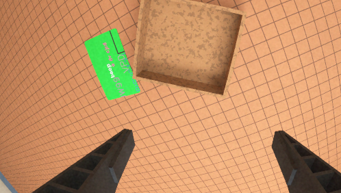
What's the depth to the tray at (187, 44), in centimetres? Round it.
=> About 21 centimetres.
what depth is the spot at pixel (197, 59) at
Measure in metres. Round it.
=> Looks like 0.22 metres.
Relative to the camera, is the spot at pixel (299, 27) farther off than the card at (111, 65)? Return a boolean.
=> false
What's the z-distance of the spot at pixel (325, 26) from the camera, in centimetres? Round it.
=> About 17 centimetres.
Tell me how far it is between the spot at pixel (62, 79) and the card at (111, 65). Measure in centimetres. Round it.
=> ~10 centimetres
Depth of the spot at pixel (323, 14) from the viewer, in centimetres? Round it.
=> 16 centimetres or so.
